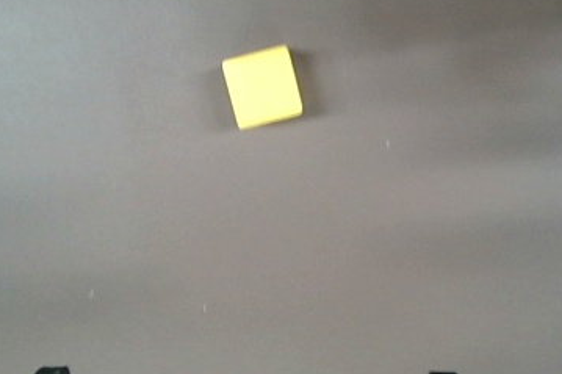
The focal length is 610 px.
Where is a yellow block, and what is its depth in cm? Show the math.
Pixel: (262, 82)
Endpoints: (254, 51), (271, 123)
Size in the image = √((271 - 254)² + (123 - 51)²) = 74 px
Actual size ≈ 5.3 cm
Distance = focal length × actual size / size in the image = 610 × 5.3 / 74 = 43.7 cm
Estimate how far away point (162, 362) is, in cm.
53.5
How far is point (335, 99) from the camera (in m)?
0.494
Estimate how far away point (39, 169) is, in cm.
50.7
